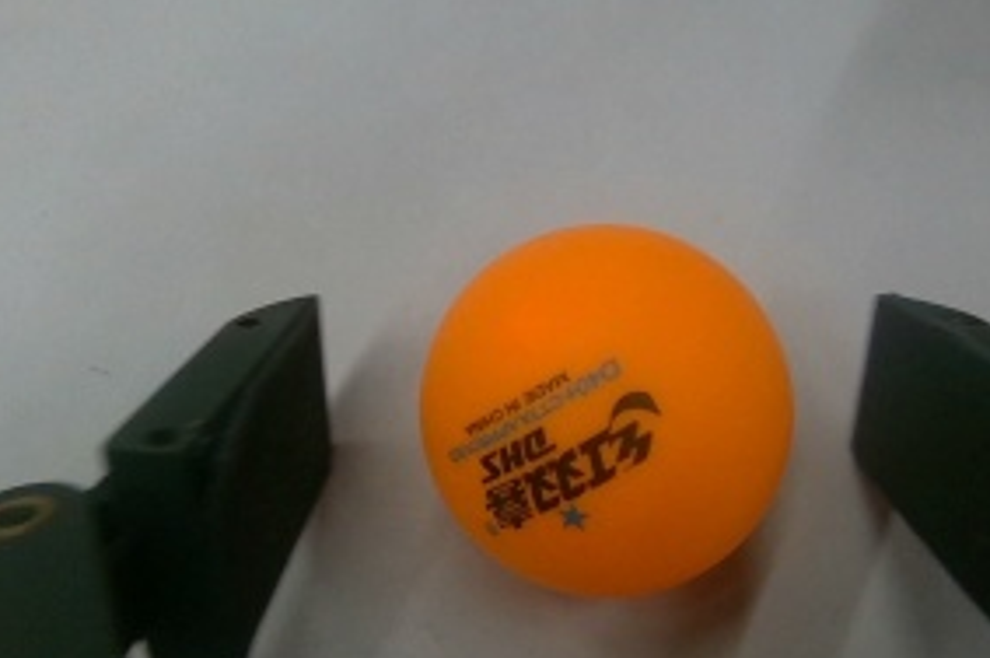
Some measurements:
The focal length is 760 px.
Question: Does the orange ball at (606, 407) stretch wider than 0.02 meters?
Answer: yes

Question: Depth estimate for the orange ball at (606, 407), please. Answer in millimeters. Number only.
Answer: 64

